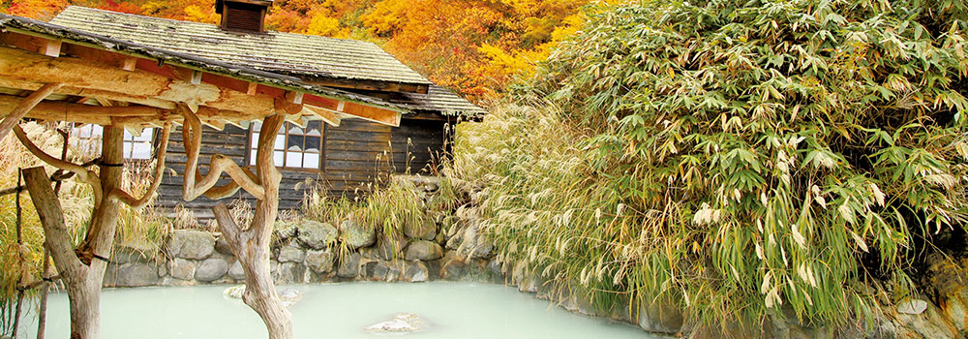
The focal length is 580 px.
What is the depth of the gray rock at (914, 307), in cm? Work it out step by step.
Edge pixels: (897, 306), (927, 306)
Physical size ≈ 22.1 cm
Apparent size = 927 - 897 = 30 px
Distance = focal length * physical size / apparent size = 580 * 22.1 / 30 = 427.3 cm
